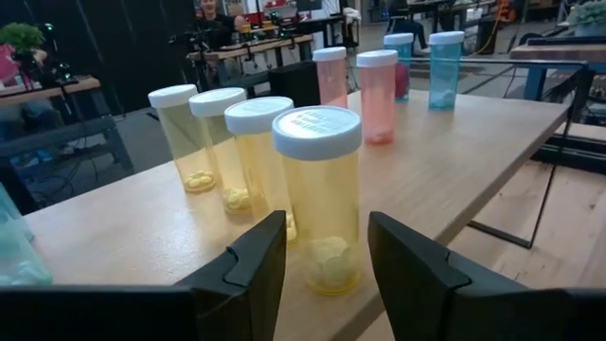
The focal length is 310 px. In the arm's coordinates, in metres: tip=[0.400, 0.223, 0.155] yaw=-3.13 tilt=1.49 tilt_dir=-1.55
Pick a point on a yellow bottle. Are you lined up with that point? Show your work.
Yellow bottle: pixel (320, 193)
Going straight down, the gripper lands at: (333, 226)
Error right in the image ≈ -0.002 m
Error up in the image ≈ -0.014 m (as if seen from straight overhead; perspective puts the point's pixel above the landing spot)
Image right, in the arm's axes = (cos(yaw), sin(yaw)) = (cos(-3.13), sin(-3.13)) = (-1.000, -0.012)
Image up, in the arm's axes = (-sin(yaw), cos(yaw)) = (0.012, -1.000)
Move = error right * image right + error up * image up = -0.002 * (-1.000, -0.012) + (-0.014) * (0.012, -1.000) = (0.002, 0.014) m
Target = tip + move = (0.400, 0.223) + (0.002, 0.014) = (0.402, 0.237) m
Length of the move = sqrt(0.002^2 + 0.014^2) = 0.014 m
Lined up (within 0.02 m)? 0.014 < 0.02, so yes
